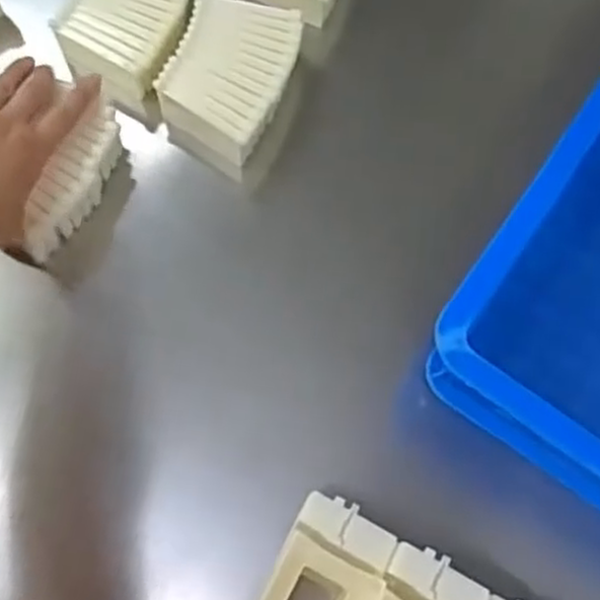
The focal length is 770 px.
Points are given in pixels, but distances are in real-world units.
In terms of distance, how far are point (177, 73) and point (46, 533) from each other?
1.054ft

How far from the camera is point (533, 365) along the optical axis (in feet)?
1.62

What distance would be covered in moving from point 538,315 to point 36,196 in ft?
1.09

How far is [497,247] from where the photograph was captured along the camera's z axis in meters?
0.42

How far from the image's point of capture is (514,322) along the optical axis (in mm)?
506

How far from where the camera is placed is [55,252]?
522 mm

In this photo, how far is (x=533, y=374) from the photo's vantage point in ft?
1.61

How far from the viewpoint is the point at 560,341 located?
1.640 ft

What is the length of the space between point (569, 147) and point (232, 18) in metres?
0.25

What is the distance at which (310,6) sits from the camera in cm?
56.5

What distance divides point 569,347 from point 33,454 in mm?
358

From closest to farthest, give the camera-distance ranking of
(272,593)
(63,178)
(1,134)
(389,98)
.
(272,593) → (1,134) → (63,178) → (389,98)

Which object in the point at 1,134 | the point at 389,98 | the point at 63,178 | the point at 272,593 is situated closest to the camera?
the point at 272,593

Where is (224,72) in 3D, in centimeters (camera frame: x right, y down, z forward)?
(-5.2, -15.8, 52.8)

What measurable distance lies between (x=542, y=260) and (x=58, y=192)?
322 millimetres

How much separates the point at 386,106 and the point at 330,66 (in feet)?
0.18

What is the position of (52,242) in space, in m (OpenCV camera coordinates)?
(-0.166, -0.039, 0.517)

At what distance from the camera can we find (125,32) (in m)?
0.54

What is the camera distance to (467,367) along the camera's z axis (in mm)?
407

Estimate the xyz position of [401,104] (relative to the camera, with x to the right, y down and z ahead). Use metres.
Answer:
(0.080, -0.154, 0.601)

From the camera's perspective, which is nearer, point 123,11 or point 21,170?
point 21,170

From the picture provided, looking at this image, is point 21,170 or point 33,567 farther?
point 33,567

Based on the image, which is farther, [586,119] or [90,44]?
[90,44]
